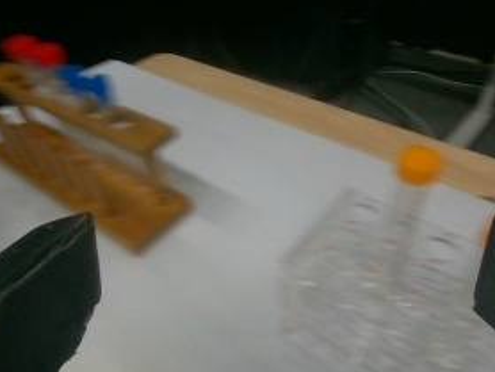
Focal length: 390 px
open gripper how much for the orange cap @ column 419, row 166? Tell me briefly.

Around 20 mm, I'd say.

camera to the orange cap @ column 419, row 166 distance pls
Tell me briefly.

186 mm or so.

